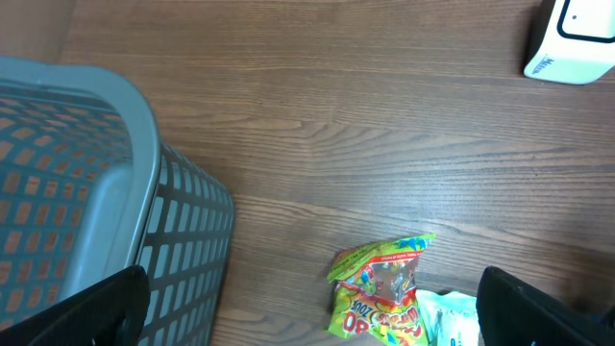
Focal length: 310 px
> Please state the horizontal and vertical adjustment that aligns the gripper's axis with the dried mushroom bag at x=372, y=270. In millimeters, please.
Right 78 mm / down 204 mm
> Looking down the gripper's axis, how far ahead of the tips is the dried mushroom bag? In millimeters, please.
Approximately 222 mm
